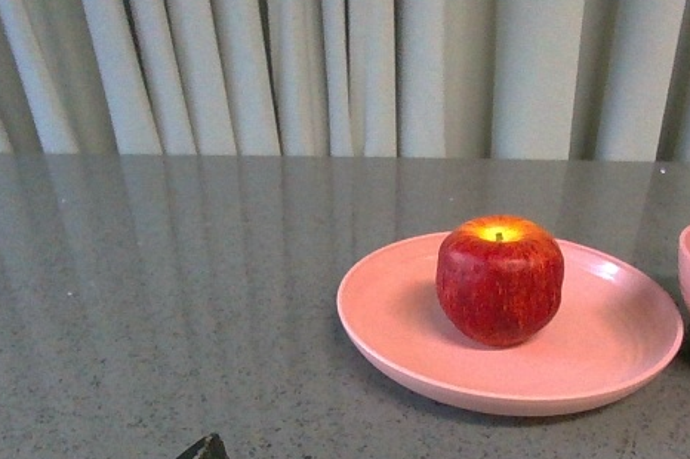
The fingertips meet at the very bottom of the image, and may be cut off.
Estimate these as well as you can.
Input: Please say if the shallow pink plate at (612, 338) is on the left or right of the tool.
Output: right
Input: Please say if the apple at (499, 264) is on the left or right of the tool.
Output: right
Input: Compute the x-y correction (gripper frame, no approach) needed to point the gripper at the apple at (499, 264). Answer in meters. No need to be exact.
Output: 0.04 meters to the right / 0.06 meters down
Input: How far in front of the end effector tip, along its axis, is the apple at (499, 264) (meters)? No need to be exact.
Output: around 0.20 meters
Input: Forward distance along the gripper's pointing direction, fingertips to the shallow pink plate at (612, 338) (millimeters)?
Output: around 217 millimeters
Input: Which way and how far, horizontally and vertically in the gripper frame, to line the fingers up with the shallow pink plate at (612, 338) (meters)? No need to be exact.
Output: 0.11 meters to the right / 0.11 meters down
